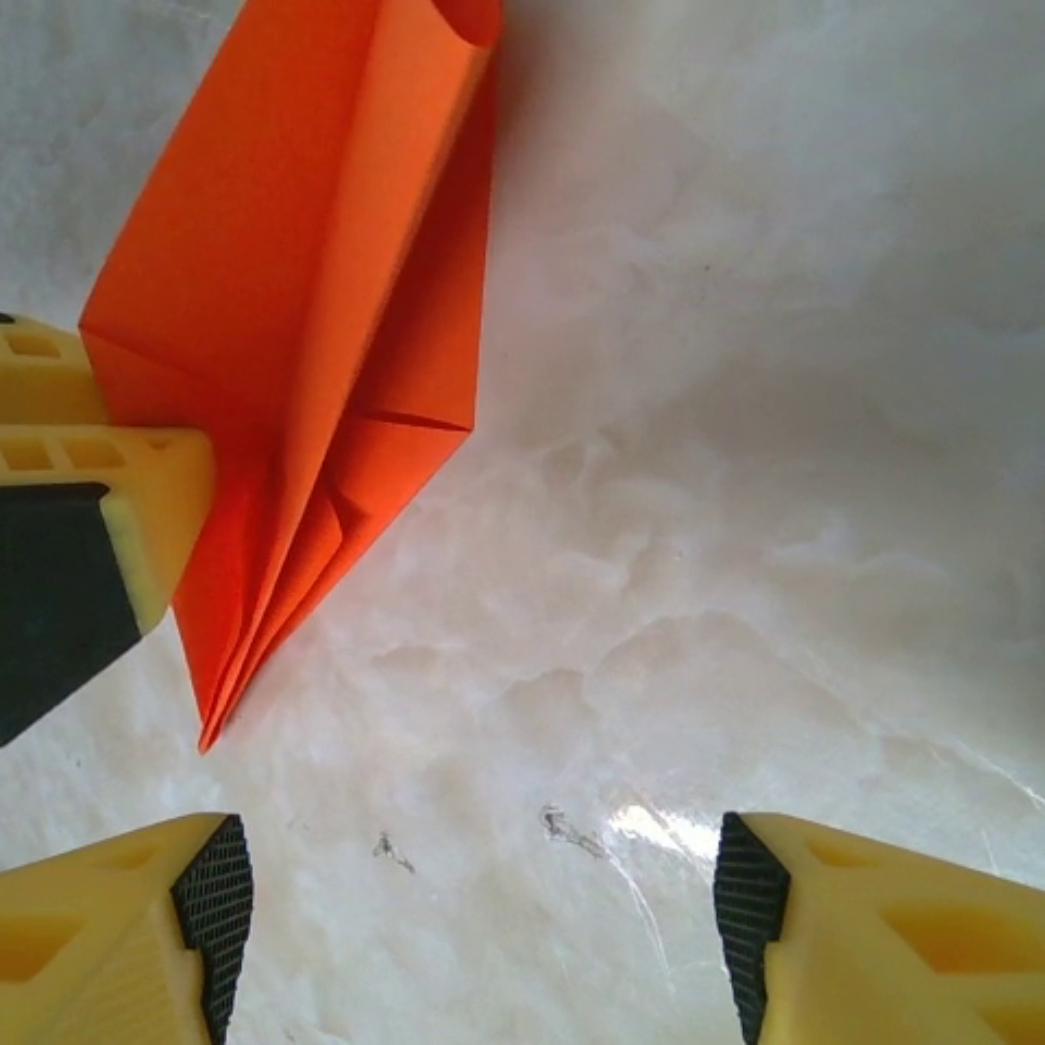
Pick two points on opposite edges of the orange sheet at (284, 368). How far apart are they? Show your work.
Physical size: about 7.5 cm
Edges: (90, 354), (474, 383)
Size in pixels = sqrt((474 - 90)^2 + (383 - 354)^2) = 385 px
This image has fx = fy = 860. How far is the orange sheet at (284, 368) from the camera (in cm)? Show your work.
Distance from the camera = focal length * physical size / size in pixels = 860 * 7.5 / 385 = 16.8 cm
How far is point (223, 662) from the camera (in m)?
0.22
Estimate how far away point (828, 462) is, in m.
0.12
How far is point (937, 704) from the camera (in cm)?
11.4
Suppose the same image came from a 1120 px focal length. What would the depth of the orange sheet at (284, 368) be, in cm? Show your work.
Distance from the camera = focal length * physical size / size in pixels = 1120 * 7.5 / 385 = 21.8 cm
